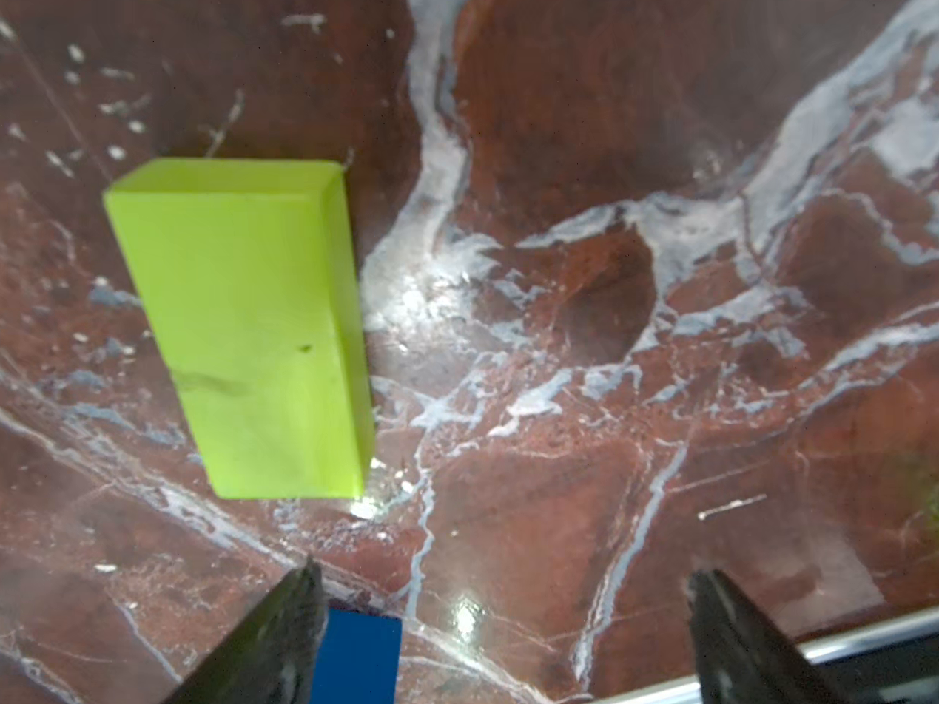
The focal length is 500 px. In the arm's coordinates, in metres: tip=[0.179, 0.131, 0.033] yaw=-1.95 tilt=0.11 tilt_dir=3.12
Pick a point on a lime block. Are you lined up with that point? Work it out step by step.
Lime block: at (245, 326)
Spot straight below the gripper: (502, 459)
Error right in the picture ~ -0.042 m
Error up in the picture ~ 0.048 m
Picture right, in the arm's axes = (cos(yaw), sin(yaw)) = (cos(-1.95), sin(-1.95)) = (-0.370, -0.929)
Picture up, in the arm's axes = (-sin(yaw), cos(yaw)) = (0.929, -0.370)
Move = error right * picture right + error up * picture up = -0.042 * (-0.370, -0.929) + 0.048 * (0.929, -0.370) = (0.060, 0.021) m
Goal = tip + move = (0.179, 0.131) + (0.060, 0.021) = (0.239, 0.152) m
Distance to move = sqrt(0.060**2 + 0.021**2) = 0.064 m
Lined up (within 0.02 m)? 0.064 >= 0.02, so no
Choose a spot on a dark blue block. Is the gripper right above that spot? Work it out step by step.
Dark blue block: at (356, 666)
Spot straight below the gripper: (502, 459)
Error right in the picture ~ -0.040 m
Error up in the picture ~ -0.061 m
Picture right, in the arm's axes = (cos(yaw), sin(yaw)) = (cos(-1.95), sin(-1.95)) = (-0.370, -0.929)
Picture up, in the arm's axes = (-sin(yaw), cos(yaw)) = (0.929, -0.370)
Move = error right * picture right + error up * picture up = -0.040 * (-0.370, -0.929) + (-0.061) * (0.929, -0.370) = (-0.042, 0.060) m
Goal = tip + move = (0.179, 0.131) + (-0.042, 0.060) = (0.137, 0.191) m
Distance to move = sqrt((-0.042)**2 + 0.060**2) = 0.073 m
Lined up (within 0.02 m)? 0.073 >= 0.02, so no
